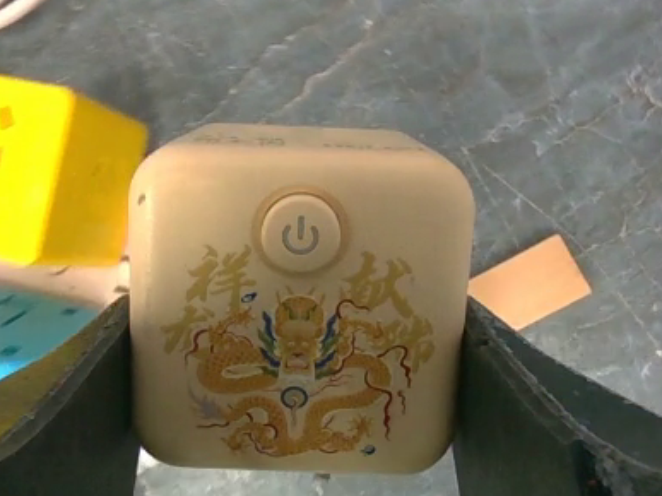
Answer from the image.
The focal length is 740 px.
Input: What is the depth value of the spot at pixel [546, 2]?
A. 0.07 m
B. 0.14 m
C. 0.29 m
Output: C.
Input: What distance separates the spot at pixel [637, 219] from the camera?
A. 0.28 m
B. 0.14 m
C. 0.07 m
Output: A.
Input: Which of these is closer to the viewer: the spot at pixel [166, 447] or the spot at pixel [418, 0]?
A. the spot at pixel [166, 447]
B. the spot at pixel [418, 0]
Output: A.
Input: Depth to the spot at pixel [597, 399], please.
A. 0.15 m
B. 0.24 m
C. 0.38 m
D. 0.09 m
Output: D.
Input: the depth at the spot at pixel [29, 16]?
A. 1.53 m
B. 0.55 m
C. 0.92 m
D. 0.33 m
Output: D.
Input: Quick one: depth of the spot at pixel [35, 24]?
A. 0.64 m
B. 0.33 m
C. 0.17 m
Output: B.
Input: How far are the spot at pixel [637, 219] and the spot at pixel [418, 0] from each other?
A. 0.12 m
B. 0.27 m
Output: A.
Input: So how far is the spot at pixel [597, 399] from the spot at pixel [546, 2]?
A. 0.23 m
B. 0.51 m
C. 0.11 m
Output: A.
